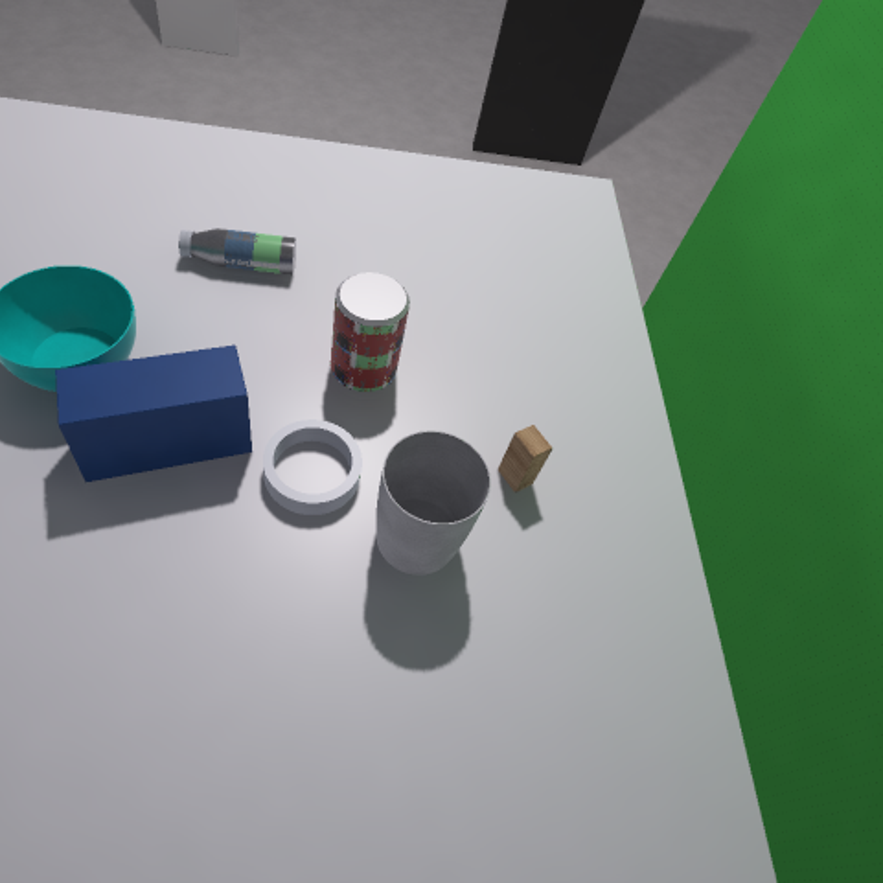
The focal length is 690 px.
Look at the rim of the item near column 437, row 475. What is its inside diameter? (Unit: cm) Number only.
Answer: 8.7
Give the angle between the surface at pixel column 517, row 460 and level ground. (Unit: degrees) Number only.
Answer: 90
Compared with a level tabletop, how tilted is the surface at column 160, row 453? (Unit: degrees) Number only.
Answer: 90
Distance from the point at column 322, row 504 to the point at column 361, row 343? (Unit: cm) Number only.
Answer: 16.5
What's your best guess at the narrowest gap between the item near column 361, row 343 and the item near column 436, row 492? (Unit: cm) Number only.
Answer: 13.1
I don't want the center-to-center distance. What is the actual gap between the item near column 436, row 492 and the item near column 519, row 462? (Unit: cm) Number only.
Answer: 7.2
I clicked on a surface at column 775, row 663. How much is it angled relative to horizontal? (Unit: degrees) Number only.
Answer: 90
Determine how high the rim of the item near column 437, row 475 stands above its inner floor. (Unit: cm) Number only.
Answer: 10.8
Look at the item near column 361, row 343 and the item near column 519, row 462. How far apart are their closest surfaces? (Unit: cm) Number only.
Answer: 15.1
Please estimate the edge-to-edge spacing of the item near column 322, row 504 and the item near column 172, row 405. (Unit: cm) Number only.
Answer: 1.6
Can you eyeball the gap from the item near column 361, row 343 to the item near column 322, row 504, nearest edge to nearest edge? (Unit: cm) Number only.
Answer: 6.4
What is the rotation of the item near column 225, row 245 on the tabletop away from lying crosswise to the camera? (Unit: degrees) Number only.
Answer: 0
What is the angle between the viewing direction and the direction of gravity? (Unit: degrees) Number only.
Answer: 36
